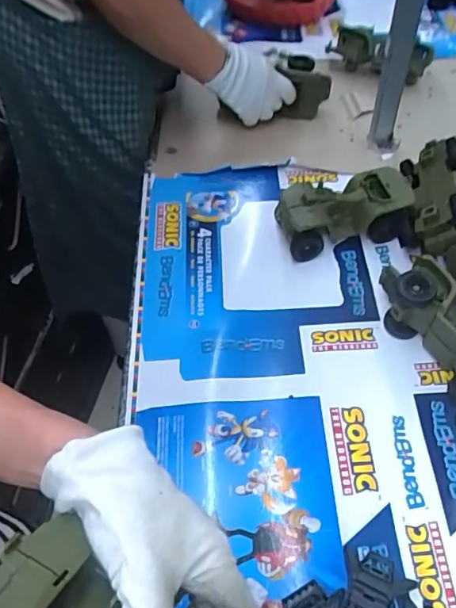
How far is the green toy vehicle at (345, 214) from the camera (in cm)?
68.6
